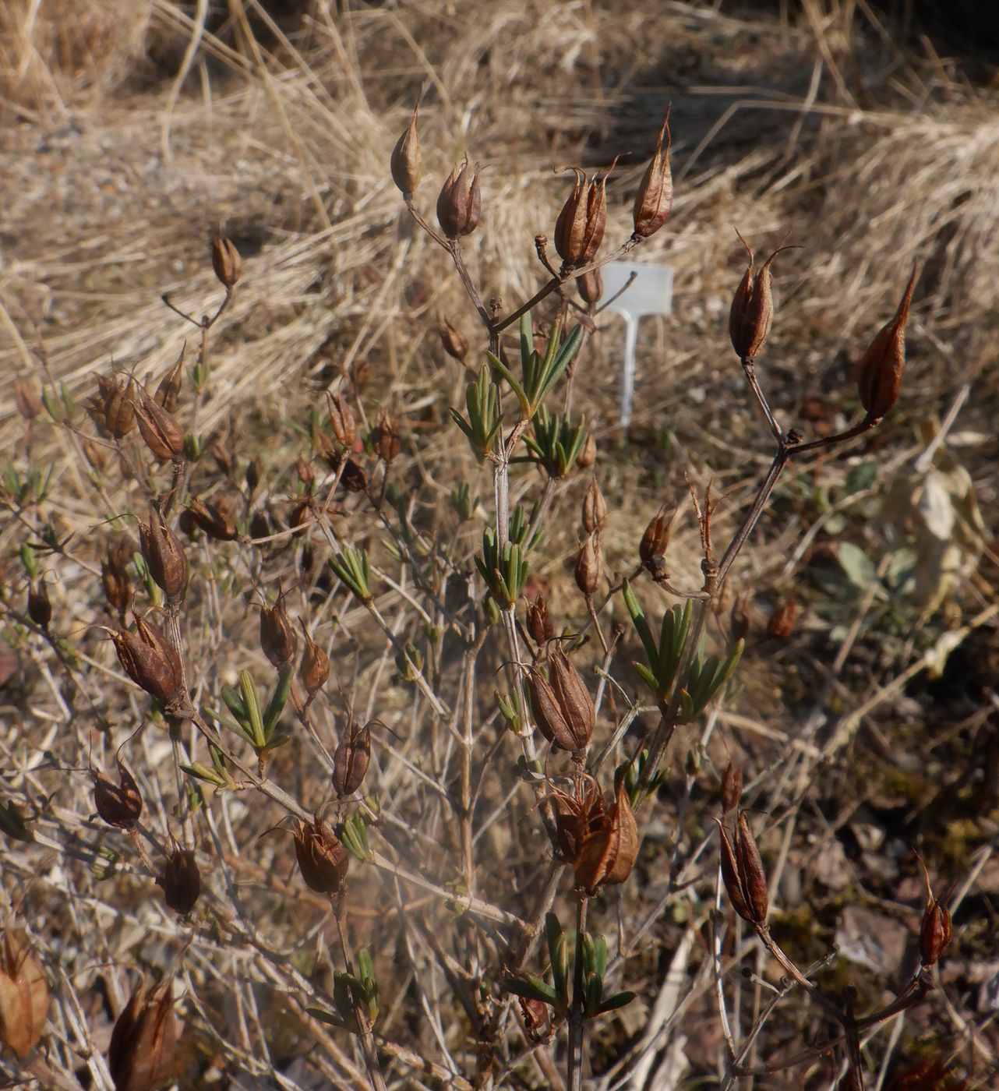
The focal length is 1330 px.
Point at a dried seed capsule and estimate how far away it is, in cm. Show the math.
Location: (886, 360)
Edges: (868, 419), (914, 265)
Span in the image = √((914 - 868)² + (419 - 265)²) = 161 px
Actual span ≈ 1.6 cm
Depth = focal length · actual span / span in the image = 1330 · 1.6 / 161 = 13.2 cm
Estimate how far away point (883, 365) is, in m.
0.132
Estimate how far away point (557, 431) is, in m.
0.170
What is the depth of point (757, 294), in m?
0.138
